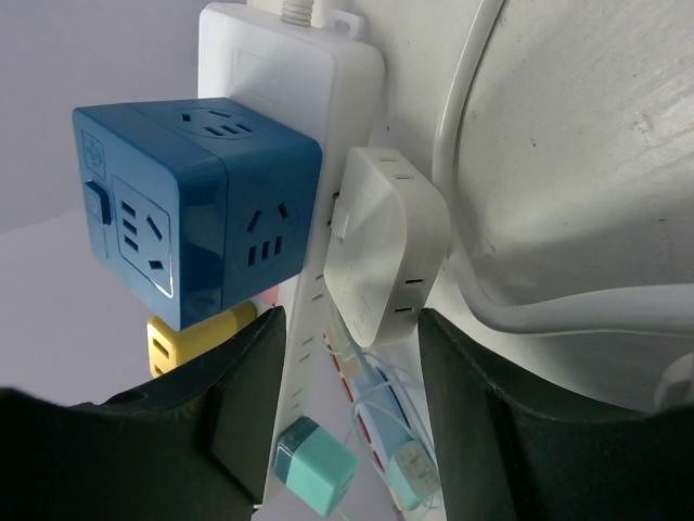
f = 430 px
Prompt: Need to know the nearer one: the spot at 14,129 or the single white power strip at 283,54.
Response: The single white power strip at 283,54.

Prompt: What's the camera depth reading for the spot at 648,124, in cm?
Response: 7.2 cm.

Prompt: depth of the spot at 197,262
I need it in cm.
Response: 12.5 cm.

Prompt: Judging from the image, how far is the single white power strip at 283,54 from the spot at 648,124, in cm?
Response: 11.1 cm.

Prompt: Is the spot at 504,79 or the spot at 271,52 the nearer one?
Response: The spot at 504,79.

